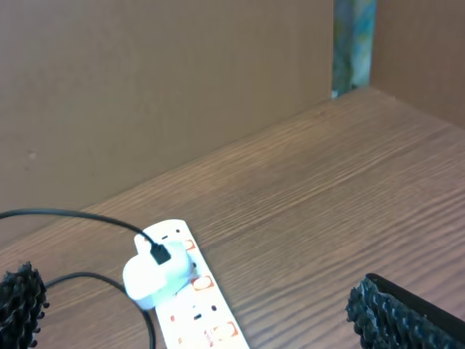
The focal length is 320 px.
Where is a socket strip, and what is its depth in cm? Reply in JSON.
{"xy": [197, 321], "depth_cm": 29.1}
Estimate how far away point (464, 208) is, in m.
0.34
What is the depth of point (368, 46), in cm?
51.6
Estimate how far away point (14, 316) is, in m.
0.08
